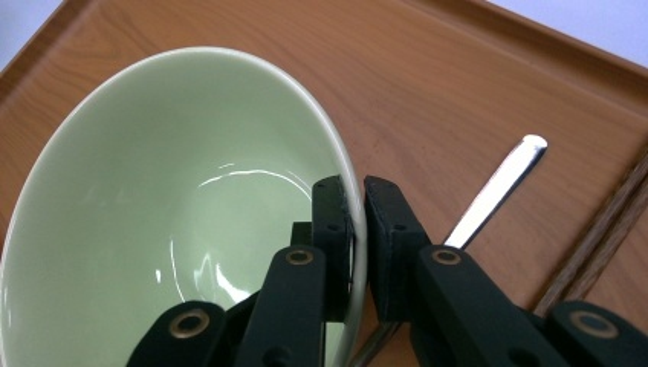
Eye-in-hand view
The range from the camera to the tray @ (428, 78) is 15.7 centimetres.
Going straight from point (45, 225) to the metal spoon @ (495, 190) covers 15.8 centimetres.
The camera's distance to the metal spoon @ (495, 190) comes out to 13.6 centimetres.
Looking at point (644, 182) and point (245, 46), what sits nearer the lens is point (644, 182).
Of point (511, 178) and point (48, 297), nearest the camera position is point (48, 297).
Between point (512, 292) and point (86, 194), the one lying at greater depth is point (512, 292).
